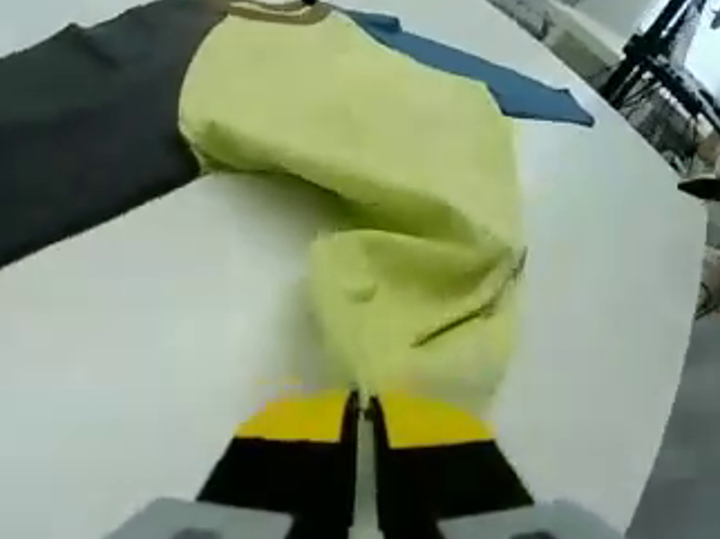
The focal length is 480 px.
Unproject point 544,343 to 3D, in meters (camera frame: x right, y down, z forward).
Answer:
(0.109, 0.047, 0.264)

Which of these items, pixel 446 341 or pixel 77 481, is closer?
pixel 77 481

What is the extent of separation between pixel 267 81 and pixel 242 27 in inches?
2.87

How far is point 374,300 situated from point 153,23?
0.815ft

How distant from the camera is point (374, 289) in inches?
7.94

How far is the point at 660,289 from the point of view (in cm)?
38.9

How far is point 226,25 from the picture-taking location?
0.310 meters

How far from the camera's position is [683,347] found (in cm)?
34.3

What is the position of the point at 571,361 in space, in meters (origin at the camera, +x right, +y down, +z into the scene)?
(0.128, 0.060, 0.265)

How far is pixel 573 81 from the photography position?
0.757 m

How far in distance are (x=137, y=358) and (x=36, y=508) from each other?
2.75 inches

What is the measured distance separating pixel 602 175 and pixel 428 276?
1.314 feet

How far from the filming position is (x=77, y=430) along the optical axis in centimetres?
13.2

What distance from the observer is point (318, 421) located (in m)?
0.105

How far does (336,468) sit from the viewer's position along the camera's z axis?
0.283 ft

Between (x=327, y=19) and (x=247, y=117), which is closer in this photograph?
(x=247, y=117)

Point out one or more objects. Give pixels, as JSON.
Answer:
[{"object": "long-sleeved shirt", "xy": [358, 150]}]
